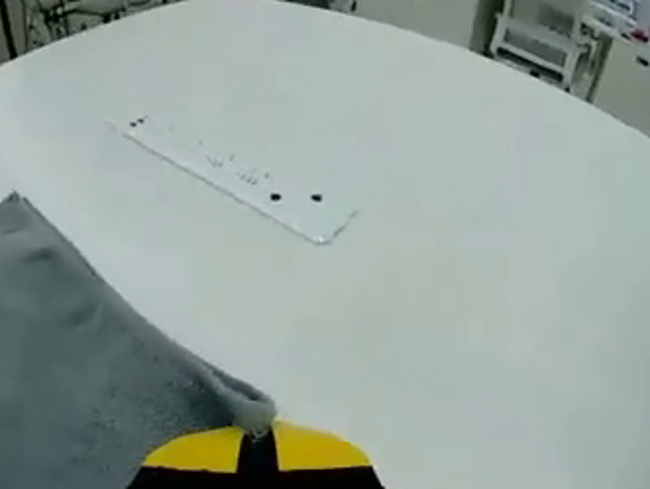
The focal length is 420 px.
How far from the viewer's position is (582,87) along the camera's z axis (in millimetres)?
2027

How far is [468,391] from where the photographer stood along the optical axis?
232 millimetres

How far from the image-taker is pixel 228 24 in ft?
2.351

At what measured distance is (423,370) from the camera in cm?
24.0

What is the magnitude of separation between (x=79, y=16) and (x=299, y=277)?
3545mm

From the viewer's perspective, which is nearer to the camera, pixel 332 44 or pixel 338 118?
pixel 338 118

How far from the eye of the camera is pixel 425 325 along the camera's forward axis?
0.866 feet

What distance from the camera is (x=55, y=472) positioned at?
6.34 inches

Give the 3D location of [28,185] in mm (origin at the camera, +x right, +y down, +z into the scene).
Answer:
(-280, -58, 322)

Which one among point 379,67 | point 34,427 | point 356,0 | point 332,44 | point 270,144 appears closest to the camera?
point 34,427

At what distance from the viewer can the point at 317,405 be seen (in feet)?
0.712

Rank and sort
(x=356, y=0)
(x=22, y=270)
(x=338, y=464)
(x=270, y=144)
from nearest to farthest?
(x=338, y=464), (x=22, y=270), (x=270, y=144), (x=356, y=0)

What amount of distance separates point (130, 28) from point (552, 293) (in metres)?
0.853

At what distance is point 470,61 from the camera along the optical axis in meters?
0.671

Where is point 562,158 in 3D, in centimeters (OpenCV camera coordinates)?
(30.4, -10.5, 45.6)

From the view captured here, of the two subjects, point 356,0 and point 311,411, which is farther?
point 356,0

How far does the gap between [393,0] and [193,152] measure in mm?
2495

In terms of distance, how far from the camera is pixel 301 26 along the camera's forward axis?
2.365 feet

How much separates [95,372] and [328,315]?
0.486 ft

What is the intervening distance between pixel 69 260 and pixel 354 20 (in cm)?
75.1

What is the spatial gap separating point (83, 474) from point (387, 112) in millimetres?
456

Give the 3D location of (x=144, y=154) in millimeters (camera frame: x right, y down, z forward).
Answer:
(-173, -89, 370)

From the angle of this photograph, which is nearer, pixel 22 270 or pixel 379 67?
pixel 22 270
